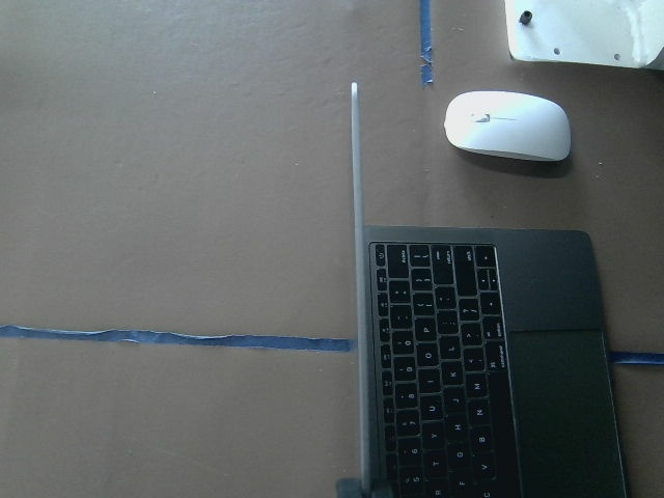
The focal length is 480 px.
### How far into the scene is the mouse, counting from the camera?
approx. 41.1 cm

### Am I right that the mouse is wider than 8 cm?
no

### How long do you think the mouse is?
approx. 10.9 cm

